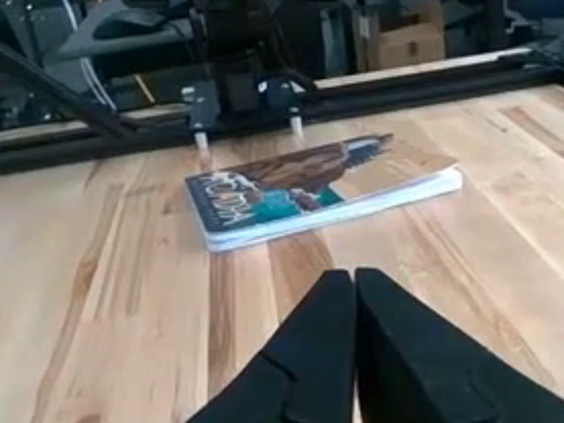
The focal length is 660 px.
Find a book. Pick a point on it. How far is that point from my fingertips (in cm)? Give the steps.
Where the fingertips would meet: pixel (359, 292), depth ≈ 10.9 cm
Book: pixel (263, 200), depth ≈ 54.7 cm
Ahead = object depth − fingertip depth = 54.7 − 10.9 = 43.8 cm
Right of the fingertips ≈ -3.7 cm
Down from the fingertips ≈ -0.2 cm
Total distance = √(ahead² + right² + down²) = √(43.8² + (-3.7)² + (-0.2)²) = 44.0 cm
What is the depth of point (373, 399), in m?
0.086
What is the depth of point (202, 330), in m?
0.407
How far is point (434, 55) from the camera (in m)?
3.347
